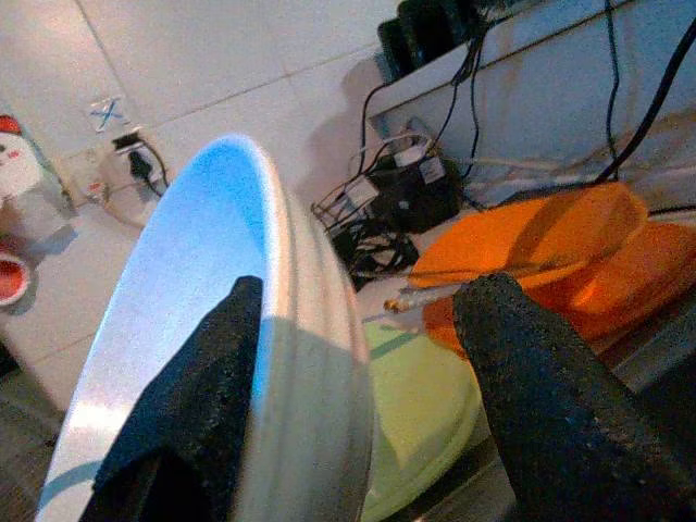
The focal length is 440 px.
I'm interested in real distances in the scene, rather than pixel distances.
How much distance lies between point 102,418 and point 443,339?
26.3cm

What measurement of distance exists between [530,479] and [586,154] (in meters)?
0.495

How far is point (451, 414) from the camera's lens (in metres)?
0.287

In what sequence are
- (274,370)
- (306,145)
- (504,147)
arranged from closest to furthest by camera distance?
1. (274,370)
2. (504,147)
3. (306,145)

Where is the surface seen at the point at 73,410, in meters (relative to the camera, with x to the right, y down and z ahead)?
(-0.121, 0.069, 0.192)

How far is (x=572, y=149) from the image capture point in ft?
1.630

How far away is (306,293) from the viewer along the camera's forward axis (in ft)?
0.253

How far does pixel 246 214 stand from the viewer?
0.167m

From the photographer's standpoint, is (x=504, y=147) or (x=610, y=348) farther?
(x=504, y=147)

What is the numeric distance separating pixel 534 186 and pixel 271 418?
572 millimetres

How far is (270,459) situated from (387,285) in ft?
1.699

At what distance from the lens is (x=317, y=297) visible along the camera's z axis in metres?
0.080

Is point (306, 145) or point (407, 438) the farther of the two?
point (306, 145)

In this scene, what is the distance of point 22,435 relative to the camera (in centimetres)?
47.5

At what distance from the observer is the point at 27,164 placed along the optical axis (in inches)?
24.40

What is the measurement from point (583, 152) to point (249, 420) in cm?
52.1

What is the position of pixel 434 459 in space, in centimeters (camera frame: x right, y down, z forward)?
(5.1, 12.1, 25.8)

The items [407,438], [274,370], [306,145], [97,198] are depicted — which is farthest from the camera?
[306,145]

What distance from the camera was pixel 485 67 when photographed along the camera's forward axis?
0.558m

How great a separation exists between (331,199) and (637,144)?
555 millimetres

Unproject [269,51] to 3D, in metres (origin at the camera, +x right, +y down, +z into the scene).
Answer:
(-0.144, -0.370, 0.798)

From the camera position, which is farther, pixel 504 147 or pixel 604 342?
pixel 504 147

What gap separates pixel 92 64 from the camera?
27.35 inches
